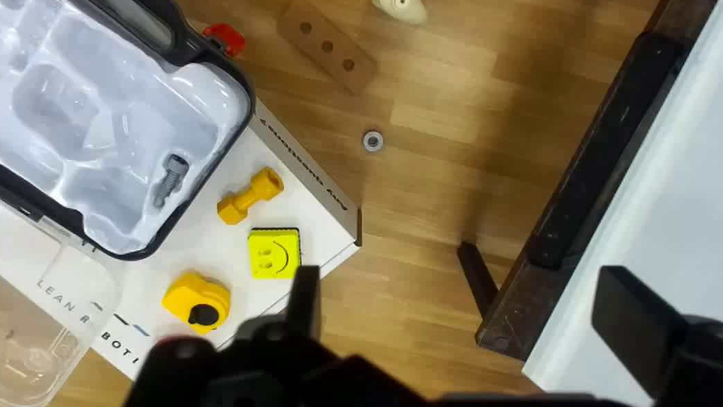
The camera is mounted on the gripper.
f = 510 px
I'd like to know which is nearer the camera: the yellow smiley block at (274, 253) or the dark ledge at (606, 151). That's the dark ledge.
Estimate how far from the lens the yellow bolt at (250, 195) is. No need to be exact. 51 centimetres from the camera.
depth of the table at (447, 69) relative to the grey screw at (171, 178), how much more
No need to be exact. Close to 10 centimetres.
The whiteboard at (702, 178) is how far from the camera? No need to be exact. It's about 39 centimetres away.
